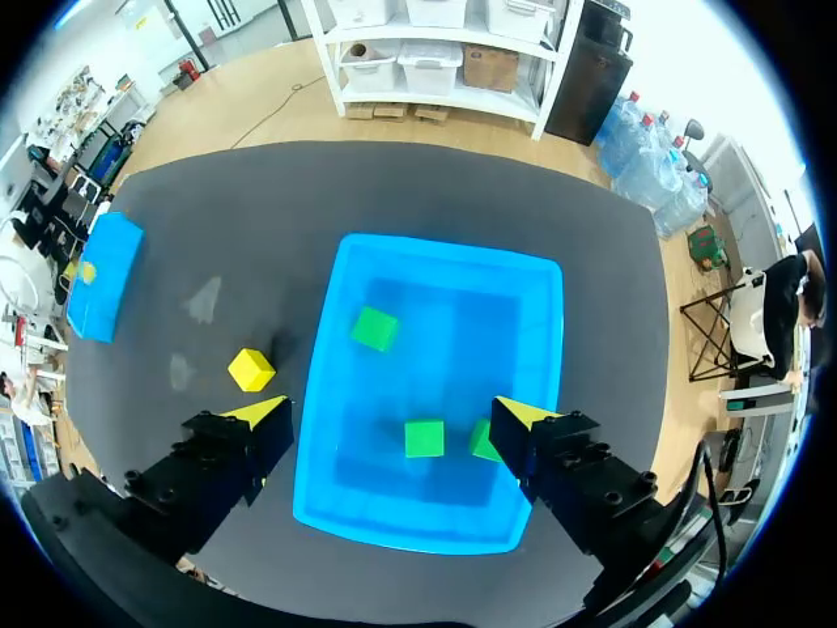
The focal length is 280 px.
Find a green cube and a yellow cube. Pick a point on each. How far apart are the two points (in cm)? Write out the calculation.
Green cube: at (375, 327), depth ≈ 22.1 cm
Yellow cube: at (251, 372), depth ≈ 22.4 cm
Difference across the image ≈ 12.6 cm
Depth difference = 22.4 − 22.1 = 0.3 cm
Straight-line distance = √(difference across the image² + depth difference²) = √(12.6² + 0.3²) = 12.6 cm
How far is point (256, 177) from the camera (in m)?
0.324
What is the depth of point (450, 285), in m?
0.249
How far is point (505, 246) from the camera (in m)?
0.266
